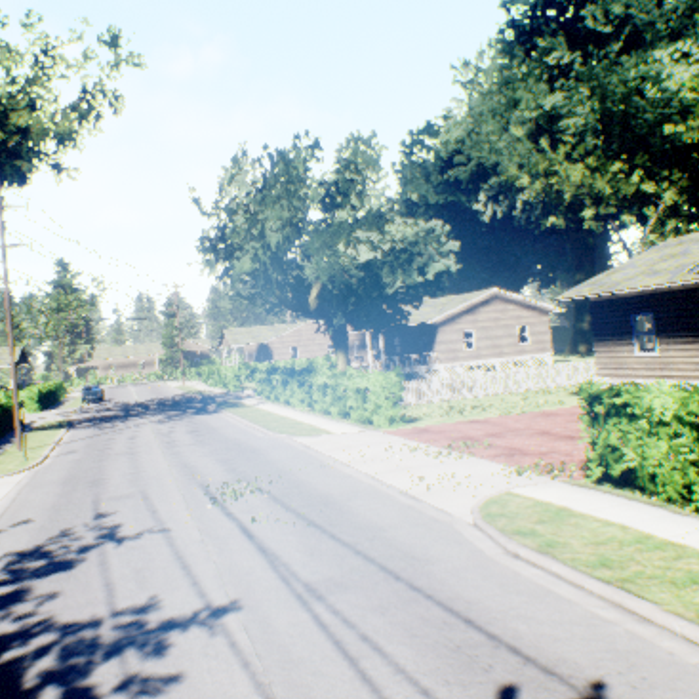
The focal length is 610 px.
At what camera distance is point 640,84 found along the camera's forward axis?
157 feet

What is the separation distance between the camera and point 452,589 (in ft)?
28.4

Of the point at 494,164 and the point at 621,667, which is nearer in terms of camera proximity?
the point at 621,667

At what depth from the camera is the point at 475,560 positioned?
971 centimetres

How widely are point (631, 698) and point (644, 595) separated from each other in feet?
7.11

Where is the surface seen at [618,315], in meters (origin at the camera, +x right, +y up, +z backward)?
(10.30, 1.38, -25.49)

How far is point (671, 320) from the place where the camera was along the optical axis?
23320 millimetres

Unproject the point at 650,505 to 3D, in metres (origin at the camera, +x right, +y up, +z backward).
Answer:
(5.22, -2.75, -11.69)

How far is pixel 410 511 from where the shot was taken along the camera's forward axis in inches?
490

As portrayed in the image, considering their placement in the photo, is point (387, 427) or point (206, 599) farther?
point (387, 427)

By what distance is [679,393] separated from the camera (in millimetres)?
11857

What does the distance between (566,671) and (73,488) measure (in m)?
14.3

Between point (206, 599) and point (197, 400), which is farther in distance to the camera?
point (197, 400)

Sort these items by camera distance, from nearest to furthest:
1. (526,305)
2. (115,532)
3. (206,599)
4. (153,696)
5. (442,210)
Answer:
(153,696)
(206,599)
(115,532)
(526,305)
(442,210)

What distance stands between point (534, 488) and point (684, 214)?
150 feet

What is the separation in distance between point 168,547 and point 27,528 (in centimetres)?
419

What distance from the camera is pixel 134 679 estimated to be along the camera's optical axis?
6.55 m

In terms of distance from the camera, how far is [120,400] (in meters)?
54.2

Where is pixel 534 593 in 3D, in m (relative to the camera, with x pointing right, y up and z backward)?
(2.34, -3.18, -8.45)

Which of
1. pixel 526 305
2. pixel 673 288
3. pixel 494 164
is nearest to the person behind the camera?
pixel 673 288

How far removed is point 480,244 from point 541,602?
7366cm

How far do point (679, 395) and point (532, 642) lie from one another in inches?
250

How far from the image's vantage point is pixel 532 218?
56756 millimetres
